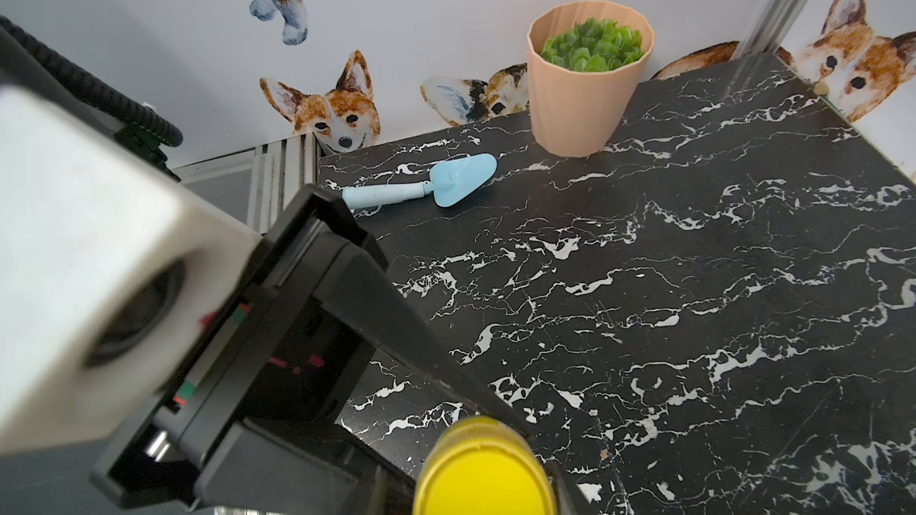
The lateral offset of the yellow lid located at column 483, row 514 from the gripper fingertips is 0.3 centimetres right.
